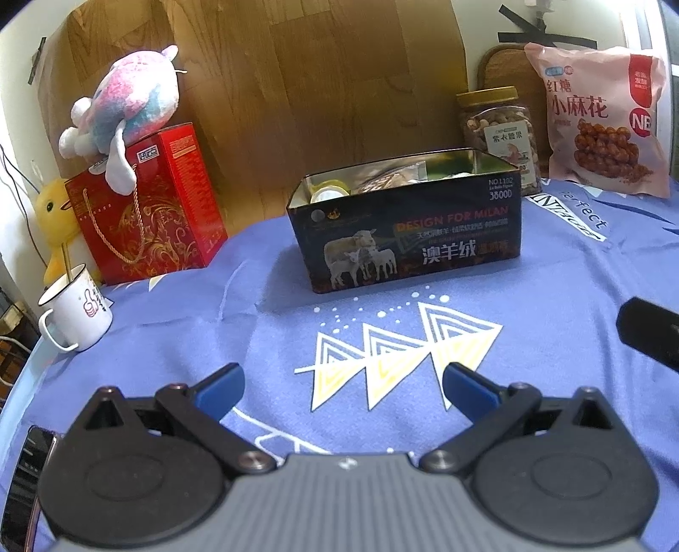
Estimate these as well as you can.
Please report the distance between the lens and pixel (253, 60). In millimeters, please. 339 mm.
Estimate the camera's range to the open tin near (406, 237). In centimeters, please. 24.9 cm.
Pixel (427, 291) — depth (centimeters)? 24.4 cm.
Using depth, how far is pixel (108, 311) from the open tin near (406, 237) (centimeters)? 36.8 cm.
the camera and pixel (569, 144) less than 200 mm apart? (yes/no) No.
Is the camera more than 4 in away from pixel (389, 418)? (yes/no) Yes.
